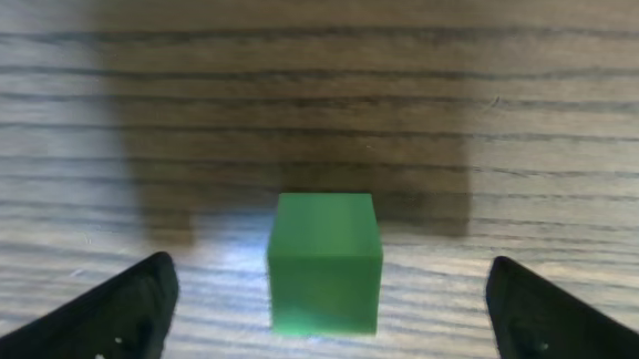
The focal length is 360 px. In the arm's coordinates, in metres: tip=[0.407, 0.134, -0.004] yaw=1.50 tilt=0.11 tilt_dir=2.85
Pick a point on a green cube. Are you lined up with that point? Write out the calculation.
Green cube: pixel (322, 262)
Where the gripper would land: (330, 274)
Error right in the image ≈ -0.002 m
Error up in the image ≈ 0.015 m
Image right, in the arm's axes = (cos(yaw), sin(yaw)) = (cos(1.50), sin(1.50)) = (0.071, 0.997)
Image up, in the arm's axes = (-sin(yaw), cos(yaw)) = (-0.997, 0.071)
Move = error right · image right + error up · image up = -0.002 · (0.071, 0.997) + 0.015 · (-0.997, 0.071) = (-0.015, -0.001) m
New position = tip + move = (0.407, 0.134) + (-0.015, -0.001) = (0.392, 0.133) m
Length of the move = √((-0.015)² + (-0.001)²) = 0.015 m
Lined up (within 0.02 m)? 0.015 < 0.02, so yes
